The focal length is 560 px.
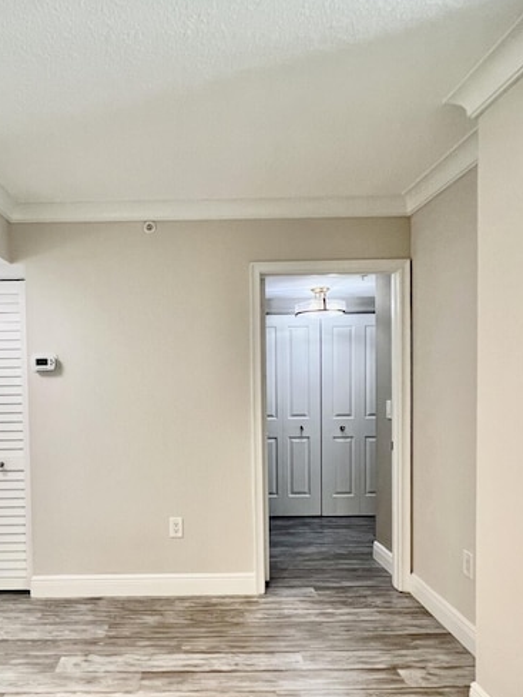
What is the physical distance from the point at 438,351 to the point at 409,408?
0.49m

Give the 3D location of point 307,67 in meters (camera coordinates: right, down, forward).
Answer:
(0.14, -0.96, 2.08)

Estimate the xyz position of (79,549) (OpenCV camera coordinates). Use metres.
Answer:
(-1.16, 1.28, 3.31)

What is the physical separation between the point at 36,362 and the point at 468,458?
2493mm

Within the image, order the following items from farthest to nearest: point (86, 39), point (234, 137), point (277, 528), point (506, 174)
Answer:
point (277, 528)
point (234, 137)
point (506, 174)
point (86, 39)

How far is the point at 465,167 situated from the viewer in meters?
2.97

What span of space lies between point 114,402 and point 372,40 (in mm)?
2324

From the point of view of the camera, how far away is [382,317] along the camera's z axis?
422cm

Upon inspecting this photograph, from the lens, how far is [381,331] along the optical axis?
426 cm

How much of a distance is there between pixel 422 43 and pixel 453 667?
2.57 meters

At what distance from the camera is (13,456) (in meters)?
3.34

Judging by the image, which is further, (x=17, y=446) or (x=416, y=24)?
(x=17, y=446)

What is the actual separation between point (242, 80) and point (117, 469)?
7.49 feet

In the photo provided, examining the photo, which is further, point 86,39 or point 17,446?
point 17,446

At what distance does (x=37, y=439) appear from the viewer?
3.32 m

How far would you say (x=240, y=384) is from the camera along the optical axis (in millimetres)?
3513

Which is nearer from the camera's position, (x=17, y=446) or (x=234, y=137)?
(x=234, y=137)

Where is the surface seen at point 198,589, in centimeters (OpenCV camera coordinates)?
(-40, 153, 338)

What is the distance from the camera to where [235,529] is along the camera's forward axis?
3447 millimetres

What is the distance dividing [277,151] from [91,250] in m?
1.32

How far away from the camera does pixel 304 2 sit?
68.6 inches

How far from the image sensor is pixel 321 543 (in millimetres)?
4759

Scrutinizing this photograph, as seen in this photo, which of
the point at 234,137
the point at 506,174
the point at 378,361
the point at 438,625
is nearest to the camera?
the point at 506,174
